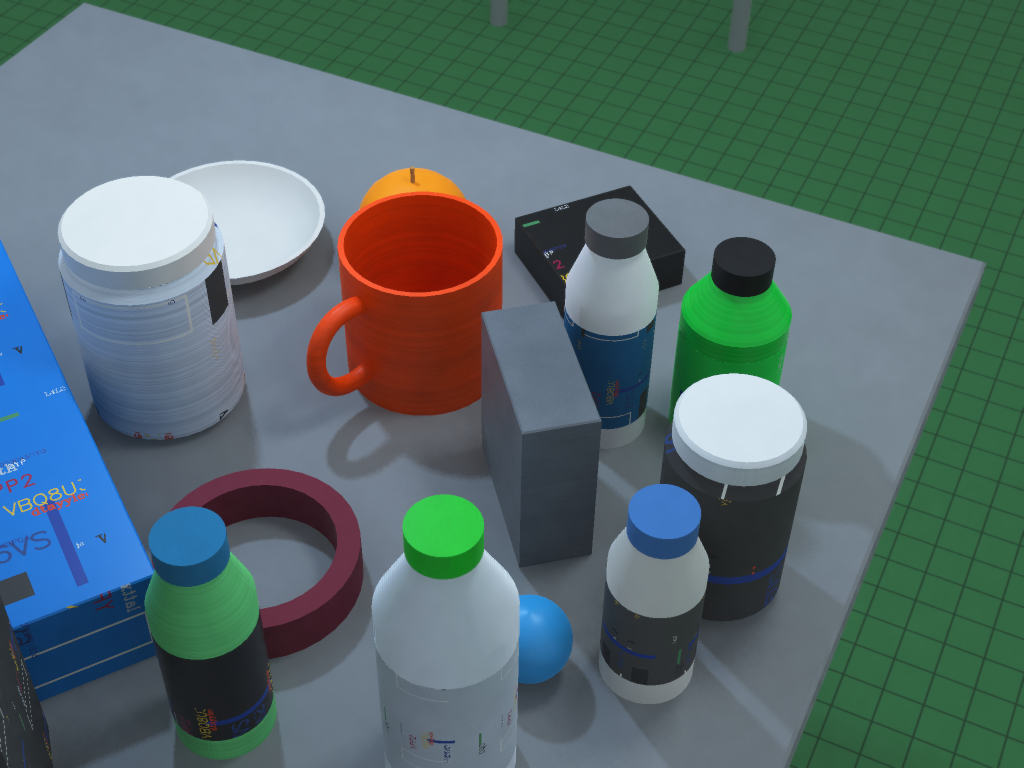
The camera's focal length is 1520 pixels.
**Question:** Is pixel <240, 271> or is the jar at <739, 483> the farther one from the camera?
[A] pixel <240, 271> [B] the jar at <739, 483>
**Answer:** [A] pixel <240, 271>

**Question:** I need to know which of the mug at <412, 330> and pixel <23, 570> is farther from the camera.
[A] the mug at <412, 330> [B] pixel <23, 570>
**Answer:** [A] the mug at <412, 330>

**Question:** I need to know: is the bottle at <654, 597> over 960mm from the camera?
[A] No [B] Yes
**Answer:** [A] No

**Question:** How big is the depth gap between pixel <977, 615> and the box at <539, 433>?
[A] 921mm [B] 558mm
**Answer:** [A] 921mm

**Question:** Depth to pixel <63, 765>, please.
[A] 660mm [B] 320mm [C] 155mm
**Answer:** [A] 660mm

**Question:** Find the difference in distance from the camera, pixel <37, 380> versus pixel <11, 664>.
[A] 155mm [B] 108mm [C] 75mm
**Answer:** [A] 155mm

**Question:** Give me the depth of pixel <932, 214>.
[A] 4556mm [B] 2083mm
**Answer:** [B] 2083mm

